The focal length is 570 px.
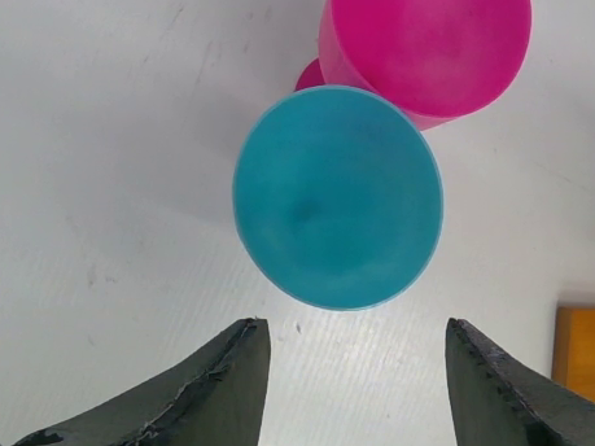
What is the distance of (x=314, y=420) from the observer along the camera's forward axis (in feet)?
1.257

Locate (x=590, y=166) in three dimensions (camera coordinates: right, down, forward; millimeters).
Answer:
(225, -44, 412)

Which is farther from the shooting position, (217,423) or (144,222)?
(144,222)

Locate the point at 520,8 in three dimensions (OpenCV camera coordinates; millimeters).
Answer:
(90, -87, 223)

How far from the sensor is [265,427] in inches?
14.95

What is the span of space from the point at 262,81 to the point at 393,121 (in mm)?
187

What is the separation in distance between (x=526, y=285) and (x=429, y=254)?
0.722 ft

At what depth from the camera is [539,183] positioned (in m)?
0.408

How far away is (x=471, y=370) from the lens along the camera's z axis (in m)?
0.108

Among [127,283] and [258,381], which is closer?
[258,381]

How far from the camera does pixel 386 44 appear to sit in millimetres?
218

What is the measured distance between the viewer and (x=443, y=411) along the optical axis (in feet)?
1.284

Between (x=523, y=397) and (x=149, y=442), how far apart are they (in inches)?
2.24

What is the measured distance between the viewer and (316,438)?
0.382m

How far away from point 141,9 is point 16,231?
162 mm

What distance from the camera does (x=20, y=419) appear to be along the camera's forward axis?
0.366 metres

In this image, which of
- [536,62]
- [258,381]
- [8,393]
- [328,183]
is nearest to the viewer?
[258,381]

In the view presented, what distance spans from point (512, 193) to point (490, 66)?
20.6 centimetres

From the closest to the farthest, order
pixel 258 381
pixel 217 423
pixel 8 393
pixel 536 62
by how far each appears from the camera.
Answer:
pixel 217 423, pixel 258 381, pixel 8 393, pixel 536 62

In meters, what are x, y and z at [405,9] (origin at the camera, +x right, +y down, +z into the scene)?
(0.042, -0.082, 0.219)

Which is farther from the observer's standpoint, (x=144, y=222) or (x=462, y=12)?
(x=144, y=222)

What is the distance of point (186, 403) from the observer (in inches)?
3.47

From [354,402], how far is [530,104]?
255 mm
